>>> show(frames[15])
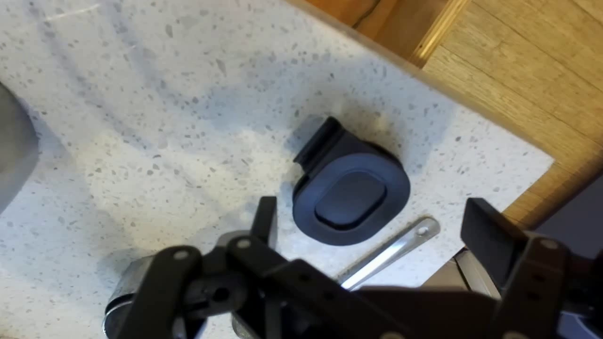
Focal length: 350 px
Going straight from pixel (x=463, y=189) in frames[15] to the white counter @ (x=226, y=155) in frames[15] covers 13 cm.
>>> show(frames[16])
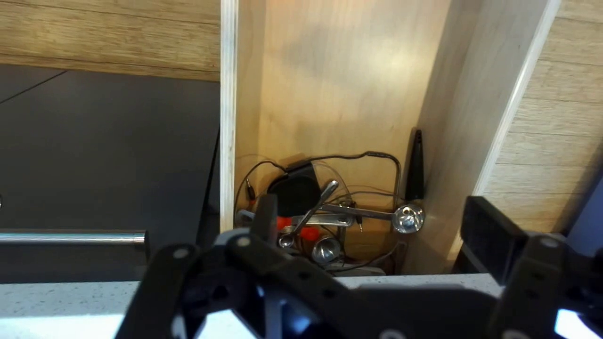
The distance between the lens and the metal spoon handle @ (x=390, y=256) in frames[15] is 22 cm.
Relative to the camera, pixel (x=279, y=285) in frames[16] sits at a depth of 9 cm.
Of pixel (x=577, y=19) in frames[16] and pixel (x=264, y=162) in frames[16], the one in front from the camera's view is pixel (x=264, y=162) in frames[16].
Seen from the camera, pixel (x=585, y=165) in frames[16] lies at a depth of 147 cm.
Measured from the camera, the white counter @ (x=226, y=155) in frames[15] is 18 cm away.
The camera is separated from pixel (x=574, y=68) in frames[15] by 110 cm.
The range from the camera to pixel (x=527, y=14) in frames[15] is 101 cm.
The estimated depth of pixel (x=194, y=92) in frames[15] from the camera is 16 cm.
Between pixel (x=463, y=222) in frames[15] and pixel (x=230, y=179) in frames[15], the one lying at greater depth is pixel (x=230, y=179) in frames[15].
